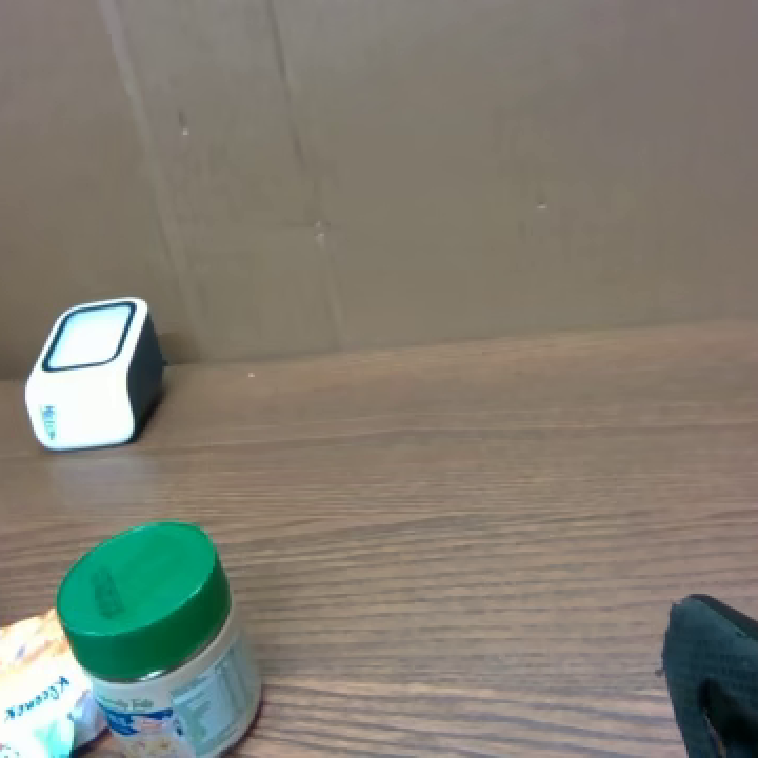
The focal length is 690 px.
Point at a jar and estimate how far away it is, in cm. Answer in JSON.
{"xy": [148, 617], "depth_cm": 25.0}
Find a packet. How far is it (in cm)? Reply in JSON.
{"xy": [41, 708], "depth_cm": 29.2}
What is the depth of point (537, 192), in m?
0.56
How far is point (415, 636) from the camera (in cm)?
32.7
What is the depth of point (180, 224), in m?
0.64
